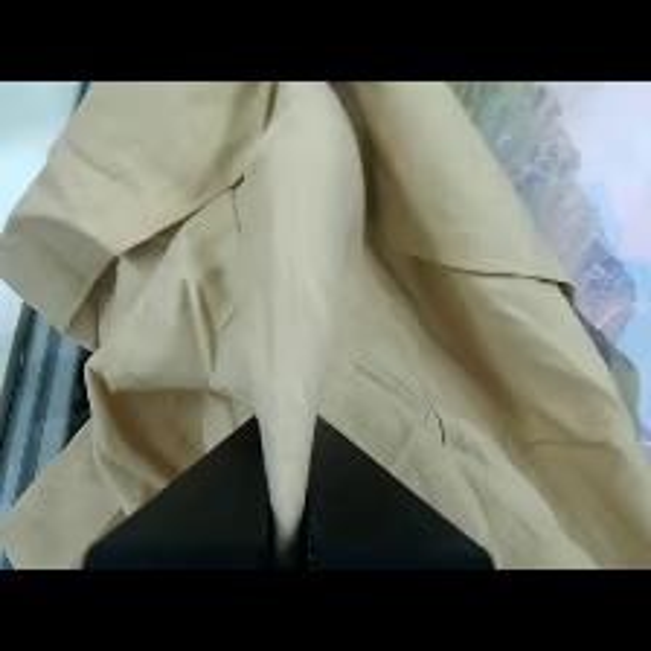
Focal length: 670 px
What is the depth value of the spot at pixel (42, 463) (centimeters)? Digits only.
39.9

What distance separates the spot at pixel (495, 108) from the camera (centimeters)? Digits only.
68.3

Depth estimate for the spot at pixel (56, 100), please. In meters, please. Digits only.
0.630

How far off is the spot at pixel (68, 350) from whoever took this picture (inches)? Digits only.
17.7

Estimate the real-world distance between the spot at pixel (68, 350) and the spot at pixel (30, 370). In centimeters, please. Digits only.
2.7

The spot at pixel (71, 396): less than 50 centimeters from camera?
yep

